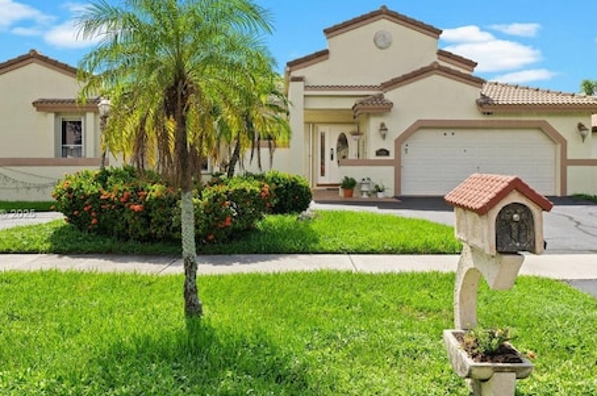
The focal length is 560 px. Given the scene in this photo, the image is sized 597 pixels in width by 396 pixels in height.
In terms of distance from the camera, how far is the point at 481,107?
2120cm

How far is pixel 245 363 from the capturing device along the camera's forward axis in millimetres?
4644

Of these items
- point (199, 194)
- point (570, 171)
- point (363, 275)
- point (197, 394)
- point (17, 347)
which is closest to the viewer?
point (197, 394)

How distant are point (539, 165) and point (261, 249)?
15.0 m

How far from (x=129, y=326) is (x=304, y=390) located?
2276 millimetres

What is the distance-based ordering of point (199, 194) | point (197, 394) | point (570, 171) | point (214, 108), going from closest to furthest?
point (197, 394) → point (214, 108) → point (199, 194) → point (570, 171)

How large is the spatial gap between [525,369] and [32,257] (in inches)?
350

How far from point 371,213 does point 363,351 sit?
1051 cm

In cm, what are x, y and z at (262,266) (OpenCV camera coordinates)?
(-60, 113, 921)

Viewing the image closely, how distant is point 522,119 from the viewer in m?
21.4

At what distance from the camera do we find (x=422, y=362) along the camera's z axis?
4824 millimetres

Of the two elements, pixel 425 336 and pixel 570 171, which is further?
pixel 570 171

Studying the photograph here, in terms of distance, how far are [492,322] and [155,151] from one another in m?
4.05

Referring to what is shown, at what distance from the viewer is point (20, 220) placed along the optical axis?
48.5 feet

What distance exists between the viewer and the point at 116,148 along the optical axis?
20.6ft

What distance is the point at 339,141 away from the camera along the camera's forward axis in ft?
83.6

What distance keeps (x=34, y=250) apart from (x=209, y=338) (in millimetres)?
6697

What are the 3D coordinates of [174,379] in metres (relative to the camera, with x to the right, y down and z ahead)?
(-0.97, 1.41, 4.30)

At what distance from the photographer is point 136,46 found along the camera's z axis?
5801mm

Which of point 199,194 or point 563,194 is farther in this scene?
point 563,194

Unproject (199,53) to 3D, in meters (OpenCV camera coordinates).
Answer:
(-1.04, -1.51, 5.88)

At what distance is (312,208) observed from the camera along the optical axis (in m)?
17.4

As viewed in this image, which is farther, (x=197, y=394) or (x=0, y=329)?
(x=0, y=329)
